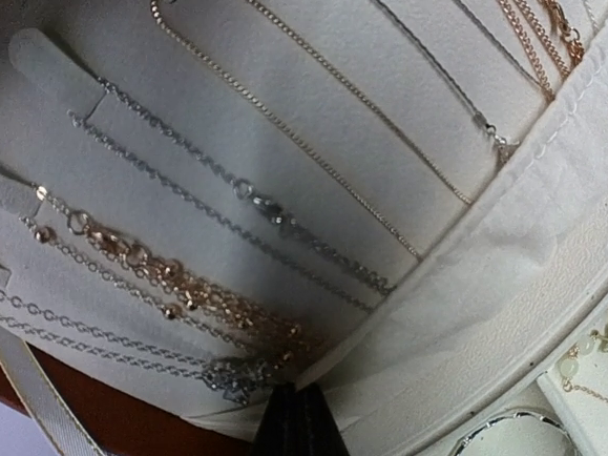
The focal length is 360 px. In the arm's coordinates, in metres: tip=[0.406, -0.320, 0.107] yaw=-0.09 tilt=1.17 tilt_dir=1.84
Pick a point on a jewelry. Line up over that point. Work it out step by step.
Jewelry: at (101, 137)
Spot straight below the gripper: (346, 401)
Offset right in the picture ~ 0.016 m (as if seen from straight overhead; perspective puts the point's pixel left of the landing spot)
Offset up in the picture ~ 0.035 m
Picture right, in the arm's axes = (cos(yaw), sin(yaw)) = (cos(-0.09), sin(-0.09)) = (0.996, -0.090)
Picture up, in the arm's axes = (-sin(yaw), cos(yaw)) = (0.090, 0.996)
Move = offset right * picture right + offset up * picture up = 0.016 * (0.996, -0.090) + 0.035 * (0.090, 0.996) = (0.019, 0.033) m
Target = tip + move = (0.406, -0.320) + (0.019, 0.033) = (0.425, -0.287) m
Distance to move = sqrt(0.019**2 + 0.033**2) = 0.038 m
Lined up to begin with (within 0.02 m)? 0.038 >= 0.02, so no
